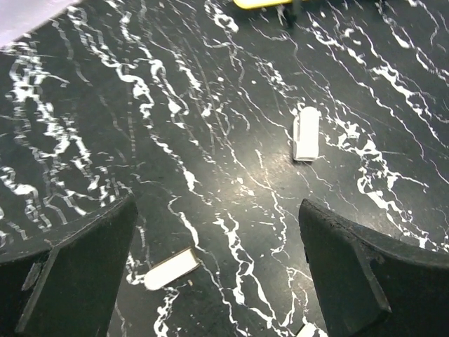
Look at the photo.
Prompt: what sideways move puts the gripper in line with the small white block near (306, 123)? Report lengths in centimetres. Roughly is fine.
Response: right by 11

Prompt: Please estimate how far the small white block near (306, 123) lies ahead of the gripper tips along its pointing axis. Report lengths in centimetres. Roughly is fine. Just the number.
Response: 19

